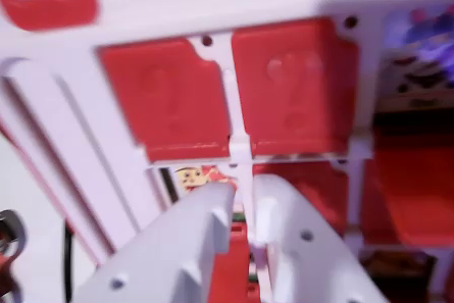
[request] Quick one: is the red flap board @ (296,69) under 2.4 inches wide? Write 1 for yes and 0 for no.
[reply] 1
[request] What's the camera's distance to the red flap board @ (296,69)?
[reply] About 3.3 inches.
